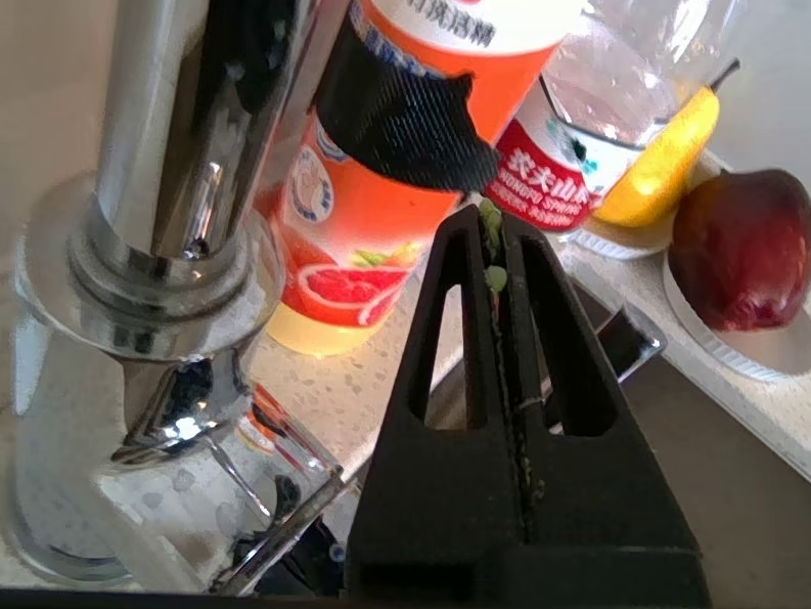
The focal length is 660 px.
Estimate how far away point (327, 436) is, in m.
0.229
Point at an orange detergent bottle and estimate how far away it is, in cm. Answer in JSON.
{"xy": [371, 212], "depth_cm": 19.2}
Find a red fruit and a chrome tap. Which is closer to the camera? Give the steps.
Red fruit: at (742, 249), depth: about 34.2 cm
Chrome tap: at (179, 145), depth: about 9.1 cm
Comparison: 9.1 < 34.2
Answer: chrome tap
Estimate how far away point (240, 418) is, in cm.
13.8
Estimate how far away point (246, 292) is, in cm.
12.0
